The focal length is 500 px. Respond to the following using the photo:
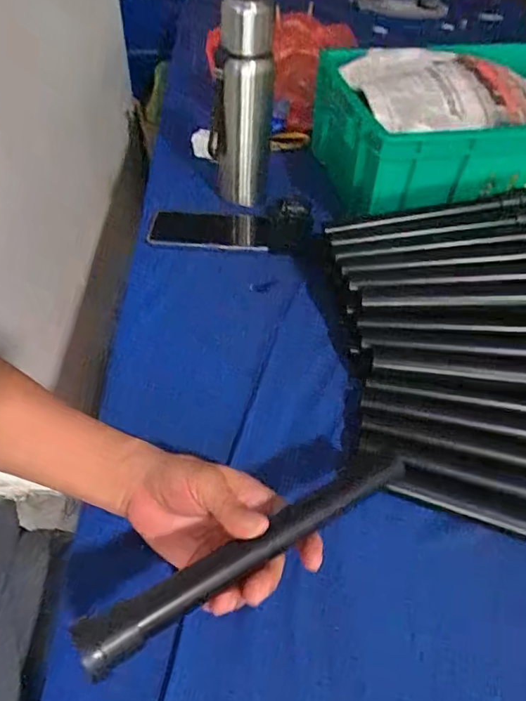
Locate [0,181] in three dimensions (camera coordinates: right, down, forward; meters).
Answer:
(-0.622, -0.398, 1.202)

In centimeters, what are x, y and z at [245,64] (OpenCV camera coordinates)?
(-2.0, -32.4, 59.5)

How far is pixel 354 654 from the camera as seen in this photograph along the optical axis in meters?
0.34

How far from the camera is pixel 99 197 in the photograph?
1.23 meters

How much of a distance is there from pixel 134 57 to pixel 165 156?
27.9cm

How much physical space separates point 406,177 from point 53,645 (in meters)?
0.60

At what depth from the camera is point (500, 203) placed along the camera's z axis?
0.61 metres

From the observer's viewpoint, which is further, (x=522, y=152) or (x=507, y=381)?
(x=522, y=152)

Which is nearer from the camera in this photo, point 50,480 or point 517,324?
point 50,480

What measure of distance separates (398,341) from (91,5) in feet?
4.01

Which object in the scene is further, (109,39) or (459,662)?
(109,39)

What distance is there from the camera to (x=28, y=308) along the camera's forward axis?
1231 mm

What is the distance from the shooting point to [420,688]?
33.0 cm

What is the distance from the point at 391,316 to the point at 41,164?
1019mm

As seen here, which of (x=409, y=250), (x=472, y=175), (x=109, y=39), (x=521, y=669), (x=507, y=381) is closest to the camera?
(x=521, y=669)

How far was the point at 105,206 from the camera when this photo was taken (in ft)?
4.08

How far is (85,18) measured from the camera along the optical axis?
1246 mm

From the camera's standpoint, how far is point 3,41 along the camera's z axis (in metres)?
1.15

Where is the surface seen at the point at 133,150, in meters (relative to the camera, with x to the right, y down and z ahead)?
(-0.351, -0.539, 1.393)

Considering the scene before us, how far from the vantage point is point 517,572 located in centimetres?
38.2

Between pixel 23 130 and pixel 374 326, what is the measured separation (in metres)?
1.04

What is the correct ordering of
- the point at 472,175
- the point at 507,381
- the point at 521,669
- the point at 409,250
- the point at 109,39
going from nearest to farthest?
the point at 521,669 → the point at 507,381 → the point at 409,250 → the point at 472,175 → the point at 109,39

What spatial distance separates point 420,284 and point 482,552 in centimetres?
26.4
